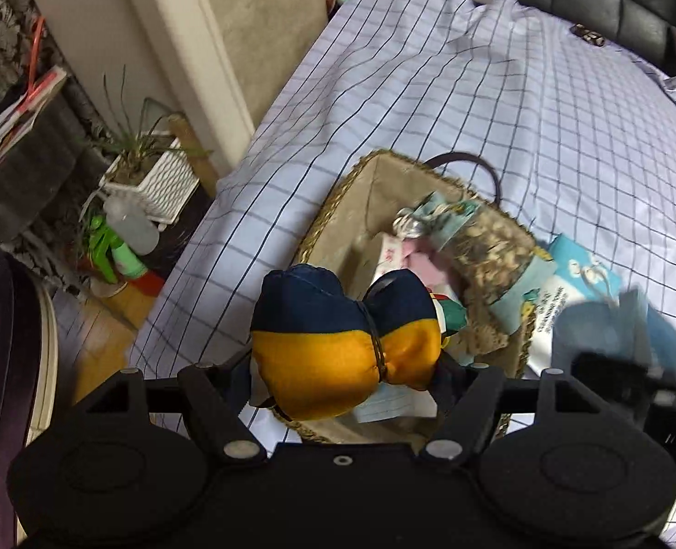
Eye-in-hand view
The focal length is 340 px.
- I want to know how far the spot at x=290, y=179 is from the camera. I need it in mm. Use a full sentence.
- The spot at x=290, y=179 lies at roughly 361 mm from the camera.
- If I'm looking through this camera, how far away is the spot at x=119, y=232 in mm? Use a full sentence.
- The spot at x=119, y=232 appears at a camera distance of 508 mm.
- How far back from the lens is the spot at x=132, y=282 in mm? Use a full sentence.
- The photo places the spot at x=132, y=282 at a depth of 758 mm.
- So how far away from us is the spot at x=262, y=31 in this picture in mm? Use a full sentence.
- The spot at x=262, y=31 sits 455 mm from the camera.
